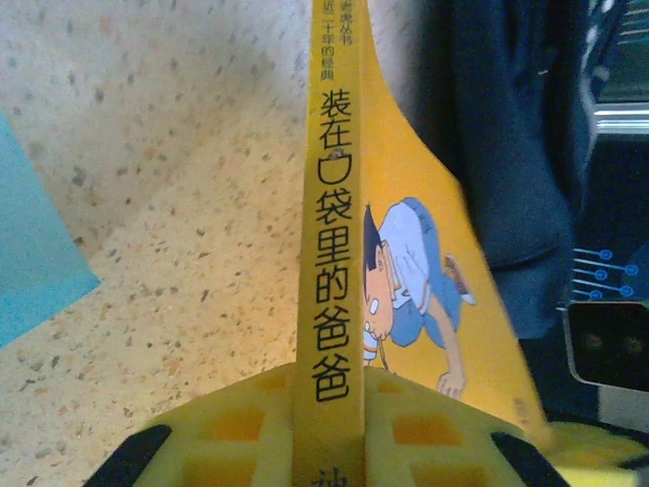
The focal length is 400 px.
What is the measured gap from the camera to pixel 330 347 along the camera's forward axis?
2.56 inches

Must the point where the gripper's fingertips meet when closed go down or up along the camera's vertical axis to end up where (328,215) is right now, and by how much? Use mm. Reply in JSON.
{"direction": "up", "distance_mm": 39}

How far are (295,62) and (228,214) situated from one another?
0.207ft

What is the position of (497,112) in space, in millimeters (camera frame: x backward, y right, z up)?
(-196, 86, 65)

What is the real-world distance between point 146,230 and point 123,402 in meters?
0.05

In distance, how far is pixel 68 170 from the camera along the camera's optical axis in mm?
95

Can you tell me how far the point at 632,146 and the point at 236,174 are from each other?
826 millimetres

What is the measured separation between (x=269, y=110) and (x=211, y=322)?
0.08 m

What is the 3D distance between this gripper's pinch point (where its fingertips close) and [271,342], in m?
0.08

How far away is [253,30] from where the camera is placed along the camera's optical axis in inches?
5.10

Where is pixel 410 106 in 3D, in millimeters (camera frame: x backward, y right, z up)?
(-219, 48, 76)

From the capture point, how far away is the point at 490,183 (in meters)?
0.20

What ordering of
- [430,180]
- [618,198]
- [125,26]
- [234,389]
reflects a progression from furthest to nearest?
[618,198]
[430,180]
[125,26]
[234,389]

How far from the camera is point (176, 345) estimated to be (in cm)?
13.0

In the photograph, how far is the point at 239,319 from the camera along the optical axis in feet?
0.49

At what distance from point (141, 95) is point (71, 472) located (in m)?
0.11

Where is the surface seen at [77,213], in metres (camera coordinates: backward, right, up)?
(-0.099, -0.062, 0.007)

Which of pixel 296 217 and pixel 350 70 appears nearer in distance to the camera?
pixel 350 70

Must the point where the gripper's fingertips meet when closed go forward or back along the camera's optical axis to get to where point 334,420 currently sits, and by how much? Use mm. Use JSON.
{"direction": "back", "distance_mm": 32}

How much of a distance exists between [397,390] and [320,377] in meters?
0.02

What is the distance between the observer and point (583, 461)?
141mm

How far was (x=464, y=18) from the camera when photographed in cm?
19.5

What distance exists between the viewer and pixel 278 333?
169 millimetres

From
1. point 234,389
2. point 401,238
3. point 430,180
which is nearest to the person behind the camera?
point 234,389

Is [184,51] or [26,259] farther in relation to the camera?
[184,51]

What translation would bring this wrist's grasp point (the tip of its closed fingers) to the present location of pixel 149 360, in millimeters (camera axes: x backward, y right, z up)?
(-30, -56, -3)

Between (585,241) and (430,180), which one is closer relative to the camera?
(430,180)
